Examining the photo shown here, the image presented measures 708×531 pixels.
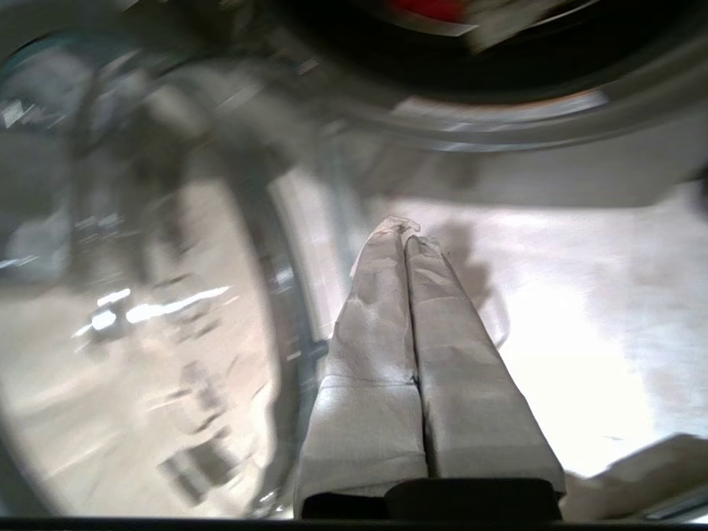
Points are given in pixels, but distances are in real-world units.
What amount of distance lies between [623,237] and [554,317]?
0.606ft

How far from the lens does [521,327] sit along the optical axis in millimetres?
868

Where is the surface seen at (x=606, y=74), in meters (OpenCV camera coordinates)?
(0.267, -0.203, 0.507)

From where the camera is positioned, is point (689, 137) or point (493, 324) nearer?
point (689, 137)

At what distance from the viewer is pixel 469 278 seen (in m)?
0.900

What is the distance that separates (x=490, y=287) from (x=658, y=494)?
1.429 ft

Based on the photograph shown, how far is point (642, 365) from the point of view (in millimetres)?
808

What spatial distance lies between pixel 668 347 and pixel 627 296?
10.5 cm

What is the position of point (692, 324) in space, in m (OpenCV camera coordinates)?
(0.569, 0.100, 0.796)

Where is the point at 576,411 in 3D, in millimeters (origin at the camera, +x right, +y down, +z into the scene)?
(386, 255, 827)

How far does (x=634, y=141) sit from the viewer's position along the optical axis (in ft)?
2.020

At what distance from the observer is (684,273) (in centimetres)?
81.0

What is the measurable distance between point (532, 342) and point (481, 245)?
200 millimetres

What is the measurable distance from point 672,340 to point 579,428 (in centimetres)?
21.6

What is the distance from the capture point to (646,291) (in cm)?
82.2

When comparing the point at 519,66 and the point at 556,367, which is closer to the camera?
the point at 519,66

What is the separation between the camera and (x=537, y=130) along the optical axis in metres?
0.591

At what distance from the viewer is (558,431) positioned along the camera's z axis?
827 millimetres

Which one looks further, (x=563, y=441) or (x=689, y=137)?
(x=563, y=441)

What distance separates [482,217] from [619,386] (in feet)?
1.249

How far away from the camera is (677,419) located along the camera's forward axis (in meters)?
0.788
